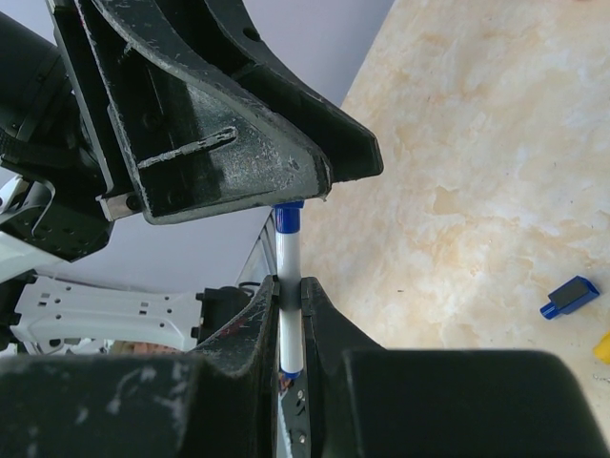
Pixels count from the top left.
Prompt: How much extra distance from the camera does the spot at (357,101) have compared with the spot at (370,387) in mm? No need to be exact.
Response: 537 millimetres

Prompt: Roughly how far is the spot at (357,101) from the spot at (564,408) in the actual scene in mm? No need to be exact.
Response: 581 millimetres

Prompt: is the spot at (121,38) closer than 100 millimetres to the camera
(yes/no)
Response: No

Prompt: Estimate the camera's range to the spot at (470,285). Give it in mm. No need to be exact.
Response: 309 millimetres

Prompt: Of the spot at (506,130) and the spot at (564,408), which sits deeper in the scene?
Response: The spot at (506,130)

